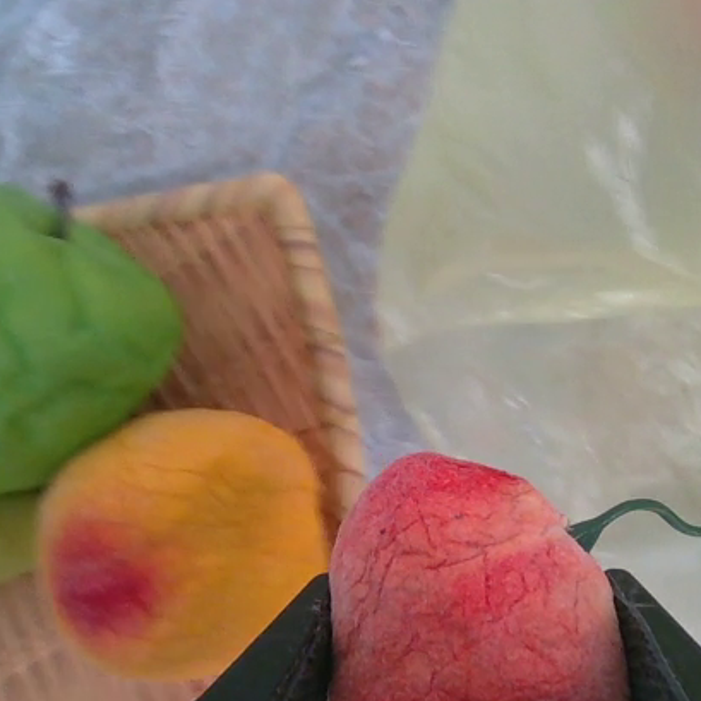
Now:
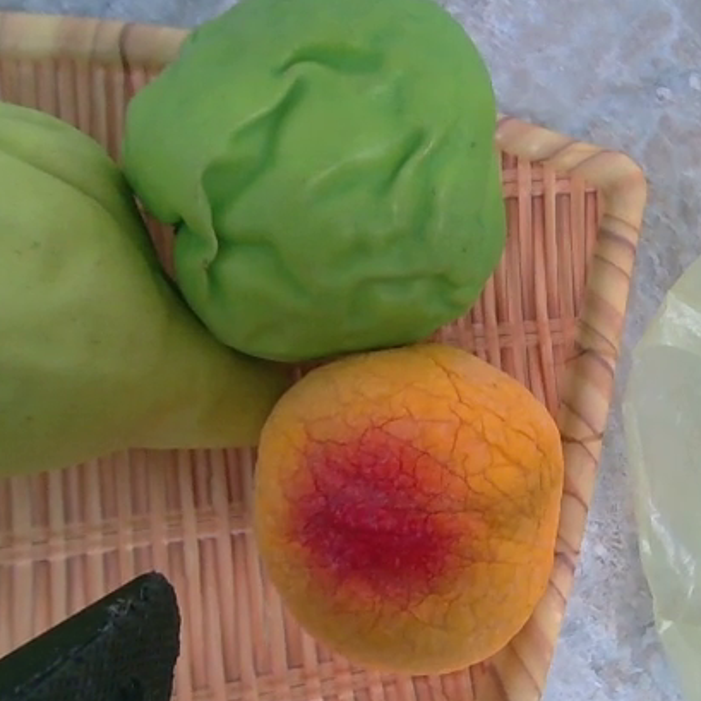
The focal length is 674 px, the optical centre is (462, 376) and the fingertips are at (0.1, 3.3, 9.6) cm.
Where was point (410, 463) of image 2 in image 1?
[98, 533]
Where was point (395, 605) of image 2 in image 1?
[134, 639]
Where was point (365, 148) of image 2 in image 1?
out of view
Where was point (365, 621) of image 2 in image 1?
[121, 657]
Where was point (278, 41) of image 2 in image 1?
out of view
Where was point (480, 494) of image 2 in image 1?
[160, 531]
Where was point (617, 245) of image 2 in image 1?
[296, 249]
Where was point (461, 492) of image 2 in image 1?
[142, 537]
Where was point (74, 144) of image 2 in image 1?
out of view
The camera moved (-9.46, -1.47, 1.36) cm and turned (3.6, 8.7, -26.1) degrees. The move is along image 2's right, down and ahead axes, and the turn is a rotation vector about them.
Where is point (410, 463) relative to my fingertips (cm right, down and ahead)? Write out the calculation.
In image 1: (98, 533)
Lens distortion: small
Corrected for the turn = (98, 533) rotated by (-3.6, -8.7, 26.1) degrees = (-96, 373)
Disparity in x = -96 - 410 = -506 px
Pixels from centre = -96 - 462 = -558 px
Depth = (focal length · move right - pixels from centre · move ahead) / disparity = (674 · (-9.46) - (-558) · 1.36) / (-506) = (-6376.04 - (-758.88)) / (-506) = -5617.16 / (-506) = 11.1 cm
Right of the camera = (x - centre x) · depth / focal length = (410 - 462) · 11.1 / 674 = -0.9 cm
Down from the camera = (y - centre y) · depth / focal length = (463 - 376) · 11.1 / 674 = 1.4 cm
Offset = (right, down, depth) - fingertips = (-0.9, 1.4, 11.1) - (0.1, 3.3, 9.6) = (-1.0, -1.9, 1.5) cm
Between the fingers? no
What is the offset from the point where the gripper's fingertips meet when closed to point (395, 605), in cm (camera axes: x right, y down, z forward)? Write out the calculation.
In image 1: (134, 639)
Lens distortion: small
Corrected for the turn = (134, 639) rotated by (-3.6, -8.7, 26.1) degrees = (-117, 498)
Disparity in x = -117 - 395 = -512 px
Pixels from centre = -117 - 462 = -579 px
Depth = (focal length · move right - pixels from centre · move ahead) / disparity = (674 · (-9.46) - (-579) · 1.36) / (-512) = (-6376.04 - (-787.44)) / (-512) = -5588.6 / (-512) = 10.9 cm
Right of the camera = (x - centre x) · depth / focal length = (395 - 462) · 10.9 / 674 = -1.1 cm
Down from the camera = (y - centre y) · depth / focal length = (605 - 376) · 10.9 / 674 = 3.7 cm
Offset = (right, down, depth) - fingertips = (-1.1, 3.7, 10.9) - (0.1, 3.3, 9.6) = (-1.2, 0.4, 1.3) cm
Between the fingers? maybe
